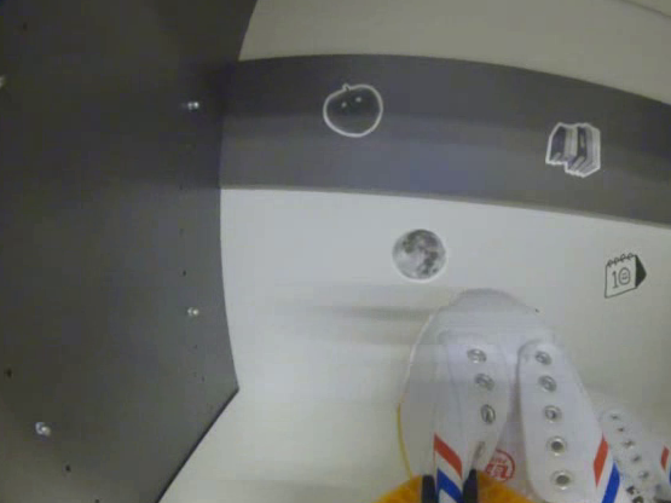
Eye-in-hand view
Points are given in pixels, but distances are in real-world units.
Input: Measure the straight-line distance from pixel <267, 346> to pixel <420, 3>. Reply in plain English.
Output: Just about 33.4 centimeters.
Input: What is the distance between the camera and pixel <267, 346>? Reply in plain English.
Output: Roughly 32.6 centimeters.
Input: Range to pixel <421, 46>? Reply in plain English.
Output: About 23.4 centimeters from the camera.
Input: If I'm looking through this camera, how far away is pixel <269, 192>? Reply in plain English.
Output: About 28.7 centimeters.
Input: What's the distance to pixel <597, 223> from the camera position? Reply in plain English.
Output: It's about 23.9 centimeters away.
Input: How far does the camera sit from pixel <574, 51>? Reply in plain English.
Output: It's roughly 20.9 centimeters from the lens.
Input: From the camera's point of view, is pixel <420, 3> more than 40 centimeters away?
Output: Nope.
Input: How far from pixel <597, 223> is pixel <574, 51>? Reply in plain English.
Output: That's roughly 15.5 centimeters.
